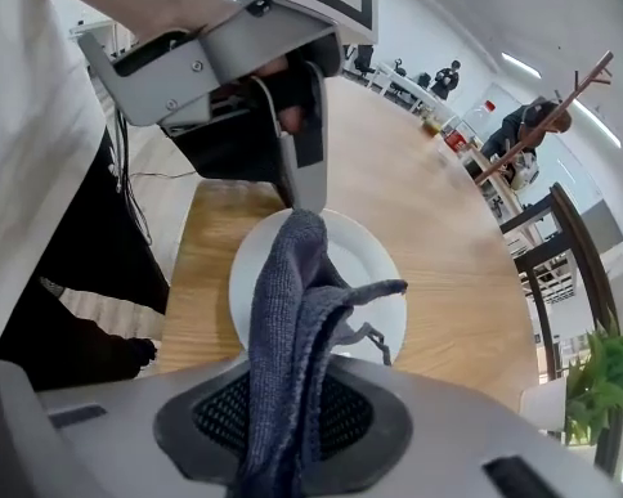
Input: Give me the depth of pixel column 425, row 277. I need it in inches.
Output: about 8.5 in
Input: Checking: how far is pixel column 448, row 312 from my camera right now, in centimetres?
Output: about 20.9 cm
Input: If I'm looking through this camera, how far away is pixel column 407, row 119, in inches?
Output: about 22.8 in
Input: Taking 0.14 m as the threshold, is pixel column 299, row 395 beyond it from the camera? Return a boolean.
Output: false
